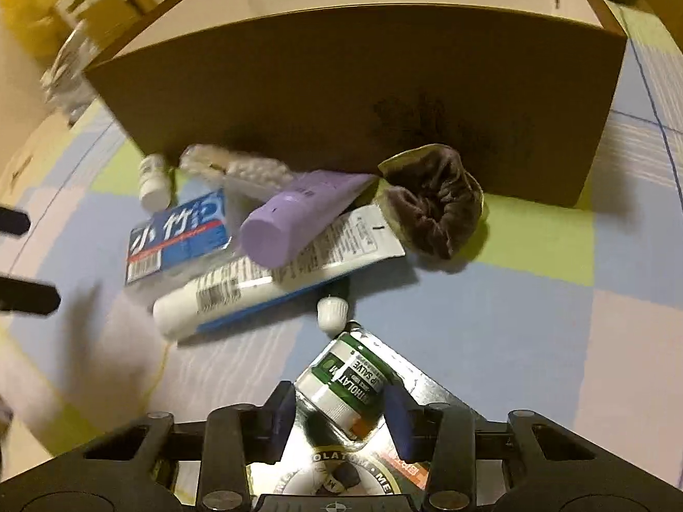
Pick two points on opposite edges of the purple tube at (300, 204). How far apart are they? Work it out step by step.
Physical size: about 2.8 cm
Edge pixels: (284, 188), (323, 229)
Size in the image = sqrt((323 - 284)^2 + (229 - 188)^2) = 57 px
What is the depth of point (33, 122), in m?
1.220
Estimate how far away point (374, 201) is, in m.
0.229
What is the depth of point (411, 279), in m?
0.203
